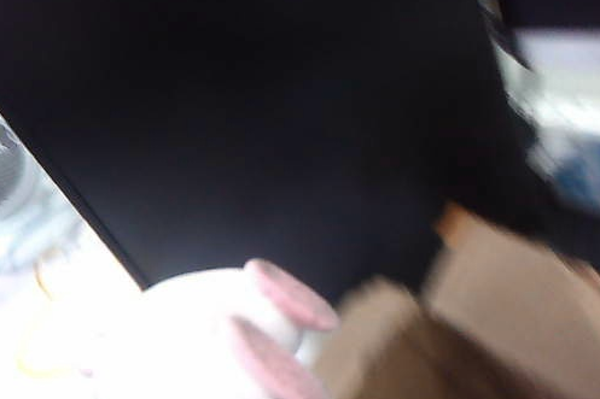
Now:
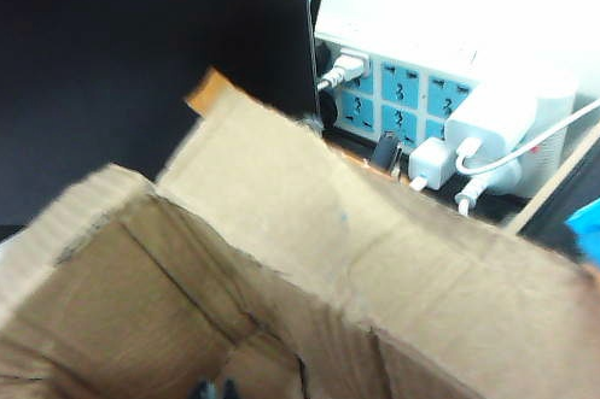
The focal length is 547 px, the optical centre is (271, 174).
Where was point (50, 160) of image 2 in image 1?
[315, 273]
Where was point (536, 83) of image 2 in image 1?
out of view
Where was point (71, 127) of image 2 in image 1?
[332, 248]
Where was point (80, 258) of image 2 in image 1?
[376, 369]
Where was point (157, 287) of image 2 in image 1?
[432, 386]
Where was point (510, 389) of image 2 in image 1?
out of view
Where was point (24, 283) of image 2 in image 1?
[341, 390]
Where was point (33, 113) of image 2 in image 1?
[303, 241]
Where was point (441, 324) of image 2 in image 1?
out of view
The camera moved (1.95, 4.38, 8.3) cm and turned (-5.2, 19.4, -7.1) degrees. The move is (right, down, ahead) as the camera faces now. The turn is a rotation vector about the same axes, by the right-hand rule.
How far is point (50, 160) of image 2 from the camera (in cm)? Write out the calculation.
Match in image 1: (315, 273)
Lens distortion: small
With the camera's turn undone = (315, 273) rotated by (5.2, -19.4, 7.1) degrees = (117, 218)
Shift in x = 117 − 50 = 67 px
Pixels from centre = 117 − 271 = -154 px
Depth = (focal length × move right − pixels from centre × move ahead) ÷ shift = (547 × 1.95 − (-154) × 8.3) ÷ 67 = (1066.65 − (-1278.2)) ÷ 67 = 2344.85 ÷ 67 = 35.0 cm
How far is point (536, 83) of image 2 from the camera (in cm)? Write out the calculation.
Match in image 1: out of view, so can't triangulate
Depth by eye ≈ 35.7 cm
